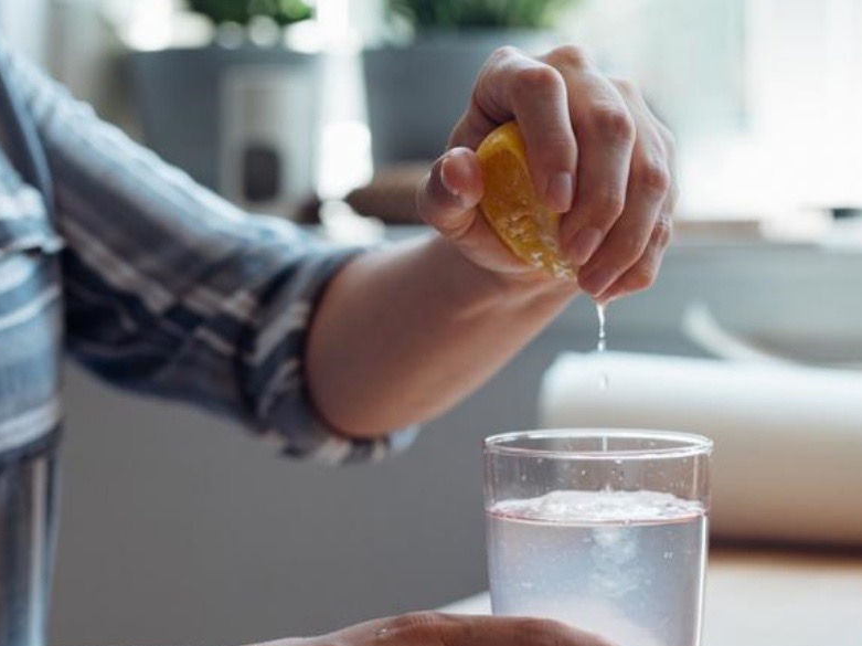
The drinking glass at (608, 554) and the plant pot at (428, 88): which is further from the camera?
the plant pot

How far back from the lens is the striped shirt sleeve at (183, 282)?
around 1.3 m

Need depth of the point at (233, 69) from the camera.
around 1.8 m

